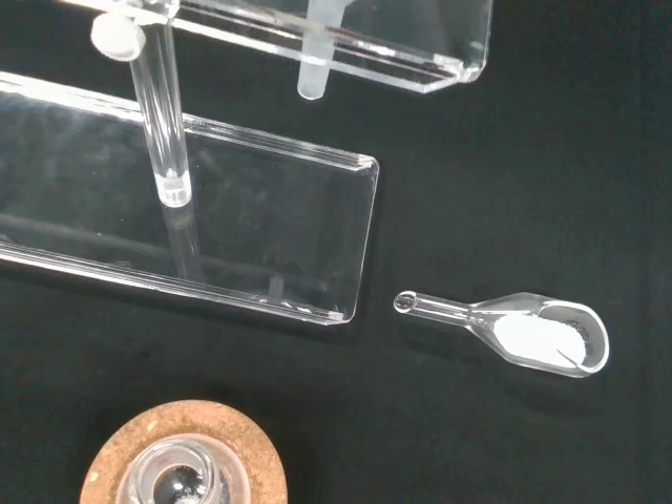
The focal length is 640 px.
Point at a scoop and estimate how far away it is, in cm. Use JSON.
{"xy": [538, 331], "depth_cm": 31.9}
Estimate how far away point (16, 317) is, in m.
0.291
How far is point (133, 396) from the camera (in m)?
0.285
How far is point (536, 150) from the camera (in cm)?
37.2
